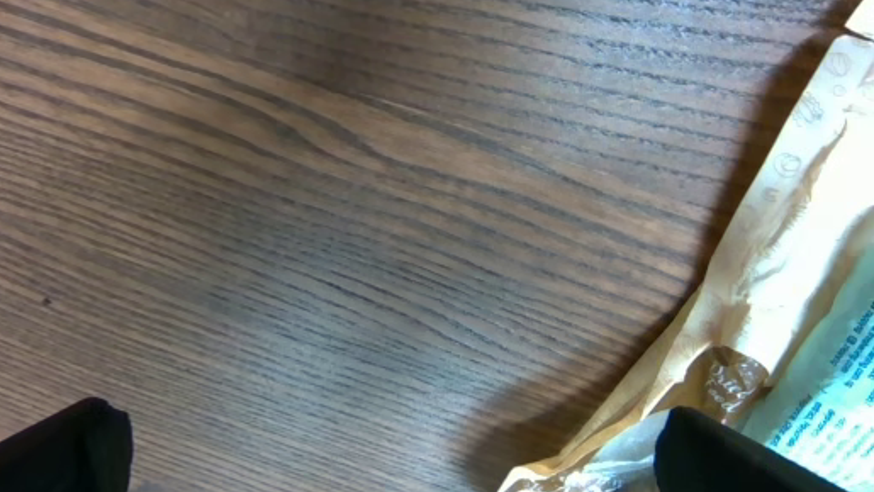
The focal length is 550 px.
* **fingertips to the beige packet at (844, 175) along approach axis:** 5.0 cm.
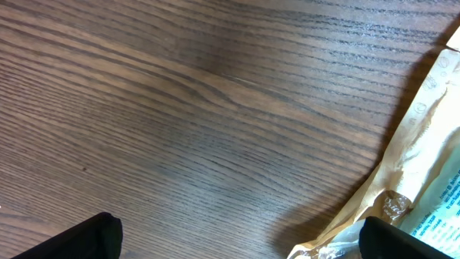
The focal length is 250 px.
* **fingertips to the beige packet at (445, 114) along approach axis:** 4.9 cm.
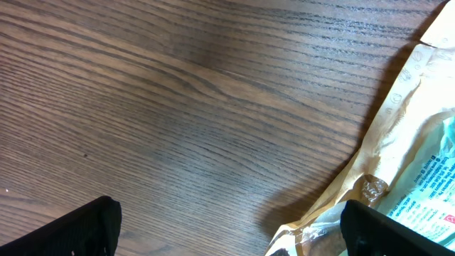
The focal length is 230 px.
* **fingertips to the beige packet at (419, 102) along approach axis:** 5.0 cm.
